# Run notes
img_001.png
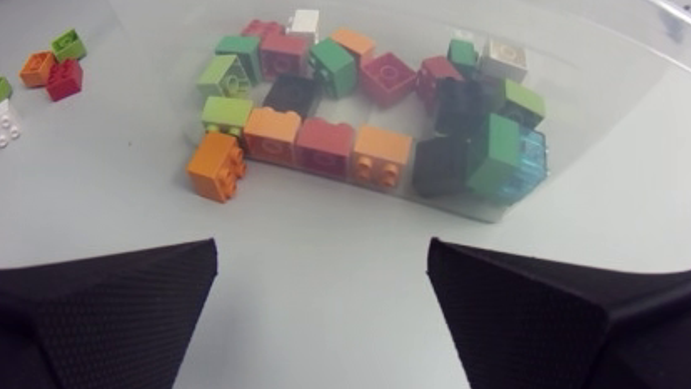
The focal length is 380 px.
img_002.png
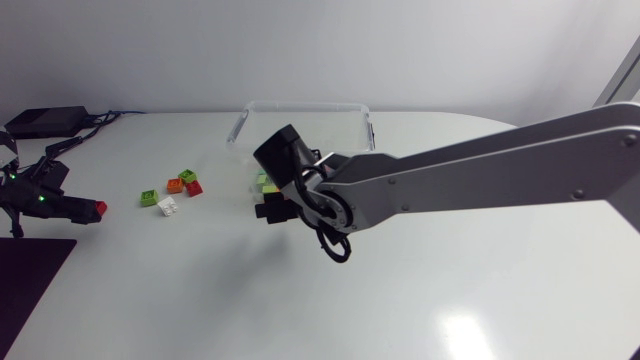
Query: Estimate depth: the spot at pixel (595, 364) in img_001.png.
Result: 1.8 inches
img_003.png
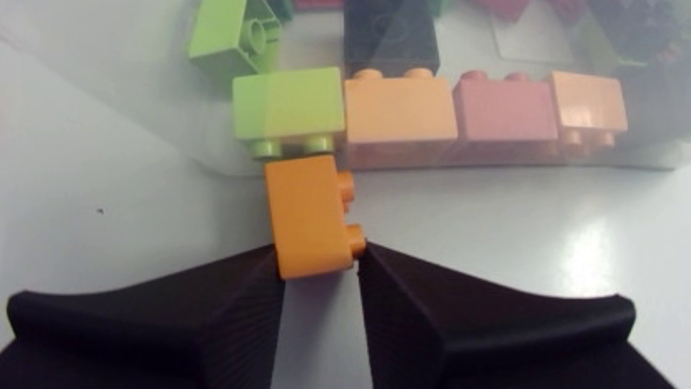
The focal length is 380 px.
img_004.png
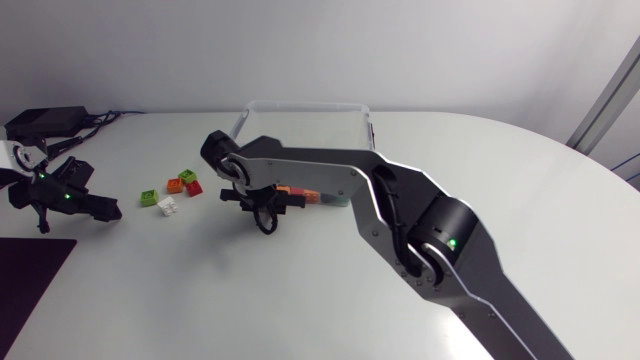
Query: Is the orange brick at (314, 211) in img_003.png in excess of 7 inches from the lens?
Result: no
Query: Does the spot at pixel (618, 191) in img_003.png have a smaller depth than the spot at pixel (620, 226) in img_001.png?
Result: yes
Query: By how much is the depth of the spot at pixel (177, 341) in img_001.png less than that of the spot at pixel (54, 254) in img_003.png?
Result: 1.6 inches
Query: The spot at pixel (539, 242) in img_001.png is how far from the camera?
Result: 9.0 inches
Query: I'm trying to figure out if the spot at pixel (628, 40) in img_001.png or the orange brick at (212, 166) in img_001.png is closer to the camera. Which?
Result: the spot at pixel (628, 40) in img_001.png
